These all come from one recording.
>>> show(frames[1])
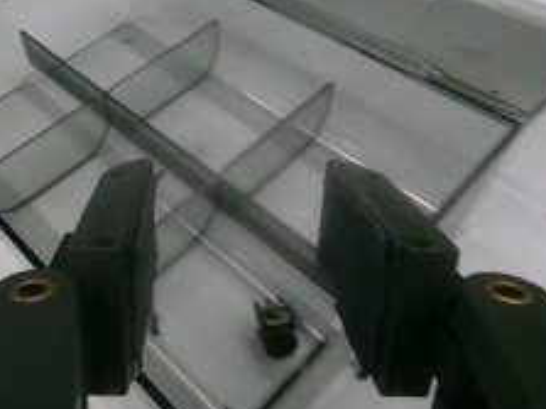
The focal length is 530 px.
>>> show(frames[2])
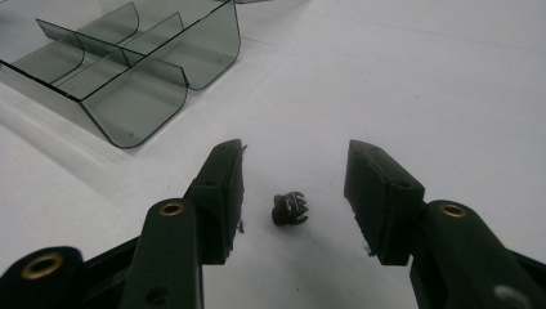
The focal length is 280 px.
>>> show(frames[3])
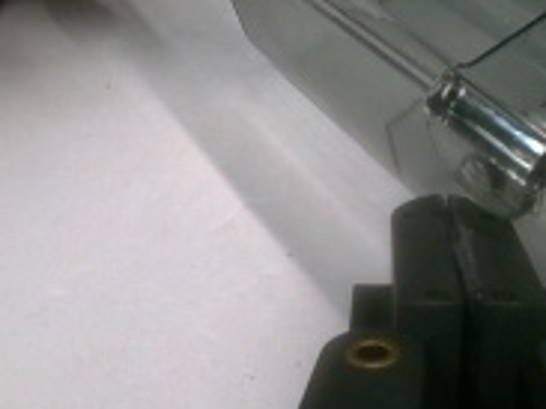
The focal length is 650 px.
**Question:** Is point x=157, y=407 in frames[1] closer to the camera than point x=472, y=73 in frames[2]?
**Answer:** Yes

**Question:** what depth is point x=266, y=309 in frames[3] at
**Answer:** 129 mm

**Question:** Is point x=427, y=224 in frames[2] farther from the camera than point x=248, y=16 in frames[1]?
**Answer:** No

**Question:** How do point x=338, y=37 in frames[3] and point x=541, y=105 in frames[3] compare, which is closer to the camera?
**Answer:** Point x=338, y=37 in frames[3]

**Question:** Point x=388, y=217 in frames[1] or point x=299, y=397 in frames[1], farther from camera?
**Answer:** Point x=299, y=397 in frames[1]

